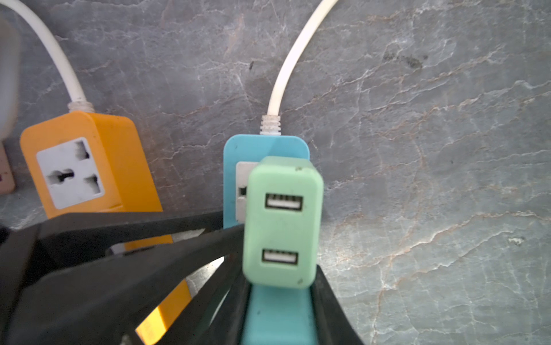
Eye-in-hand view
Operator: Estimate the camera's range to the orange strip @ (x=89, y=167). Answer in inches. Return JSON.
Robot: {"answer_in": 4.5}
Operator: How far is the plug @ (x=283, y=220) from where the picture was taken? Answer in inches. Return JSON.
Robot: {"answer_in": 2.5}
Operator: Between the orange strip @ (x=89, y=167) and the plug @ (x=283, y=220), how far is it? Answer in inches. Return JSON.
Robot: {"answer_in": 4.9}
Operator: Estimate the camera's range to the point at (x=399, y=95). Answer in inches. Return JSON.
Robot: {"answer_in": 5.2}
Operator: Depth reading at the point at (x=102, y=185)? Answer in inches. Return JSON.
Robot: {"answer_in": 4.5}
